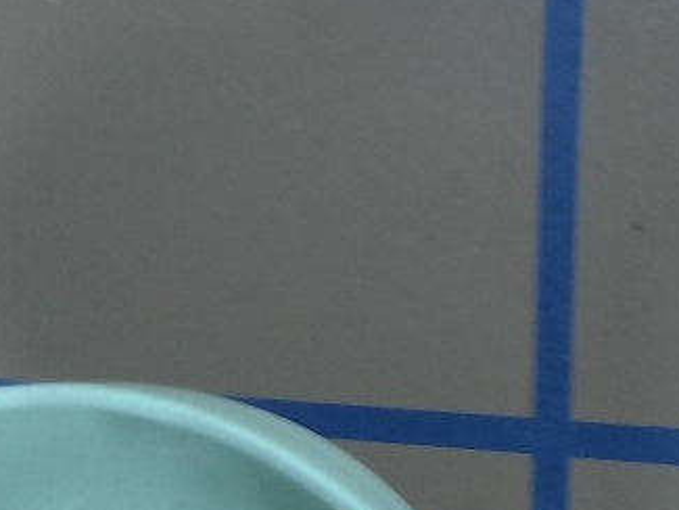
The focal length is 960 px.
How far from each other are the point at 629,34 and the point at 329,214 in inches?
3.94

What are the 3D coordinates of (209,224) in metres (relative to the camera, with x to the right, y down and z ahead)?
(-0.039, -0.009, 0.297)

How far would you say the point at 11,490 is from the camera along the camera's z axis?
0.638 feet

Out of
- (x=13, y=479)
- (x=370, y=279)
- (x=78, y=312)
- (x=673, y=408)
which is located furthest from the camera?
(x=78, y=312)

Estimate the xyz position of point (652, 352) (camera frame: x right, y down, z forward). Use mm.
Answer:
(88, 27, 264)

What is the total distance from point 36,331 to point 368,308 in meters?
0.108

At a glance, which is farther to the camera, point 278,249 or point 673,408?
point 278,249

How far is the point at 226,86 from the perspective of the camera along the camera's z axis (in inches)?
11.54

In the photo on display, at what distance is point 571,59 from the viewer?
0.266m

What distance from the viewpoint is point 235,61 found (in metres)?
0.292

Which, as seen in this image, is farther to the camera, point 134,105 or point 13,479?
point 134,105

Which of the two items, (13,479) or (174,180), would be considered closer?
(13,479)

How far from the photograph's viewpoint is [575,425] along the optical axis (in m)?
0.271

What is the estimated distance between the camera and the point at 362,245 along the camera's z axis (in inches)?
11.22

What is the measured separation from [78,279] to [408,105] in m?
0.117

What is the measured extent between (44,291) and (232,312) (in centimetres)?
6.2

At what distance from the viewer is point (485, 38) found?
27.2cm

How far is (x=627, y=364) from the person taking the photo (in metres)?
0.266

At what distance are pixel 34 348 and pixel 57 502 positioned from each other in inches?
4.91

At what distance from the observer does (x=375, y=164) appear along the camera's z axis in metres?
0.283

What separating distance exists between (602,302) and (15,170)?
0.606 feet

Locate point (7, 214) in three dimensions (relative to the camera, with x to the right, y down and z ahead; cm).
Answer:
(-10.3, -1.3, 31.5)

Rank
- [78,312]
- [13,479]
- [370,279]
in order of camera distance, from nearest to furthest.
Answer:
[13,479] < [370,279] < [78,312]
